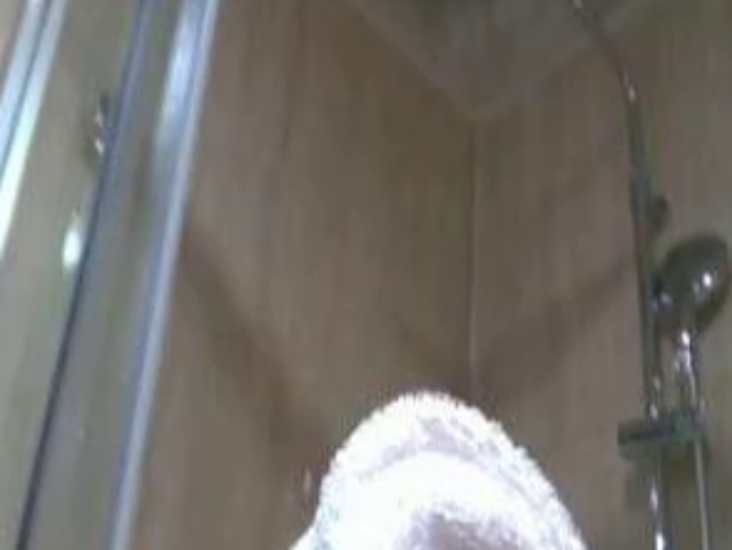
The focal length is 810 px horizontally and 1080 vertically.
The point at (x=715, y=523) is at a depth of 952 mm.
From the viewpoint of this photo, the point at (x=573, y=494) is 1100 mm away.
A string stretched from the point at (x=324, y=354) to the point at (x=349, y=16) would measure 502 mm.
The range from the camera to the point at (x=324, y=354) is 1197 mm.
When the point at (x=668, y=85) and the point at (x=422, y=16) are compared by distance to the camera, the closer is the point at (x=668, y=85).
